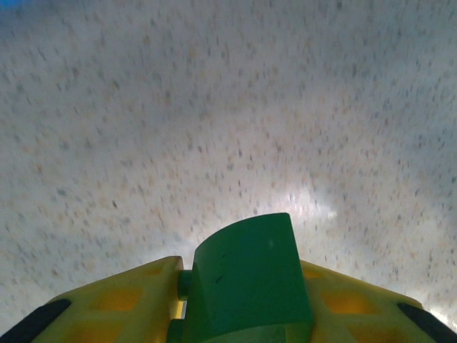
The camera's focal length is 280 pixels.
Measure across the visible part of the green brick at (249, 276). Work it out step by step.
Actual size ≈ 3.2 cm
Edges: (191, 278), (304, 276)
Size in pixels = sqrt((304 - 191)^2 + (278 - 276)^2) = 113 px
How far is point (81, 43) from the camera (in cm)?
14.1
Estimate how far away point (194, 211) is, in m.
0.171
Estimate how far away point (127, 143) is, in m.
0.156
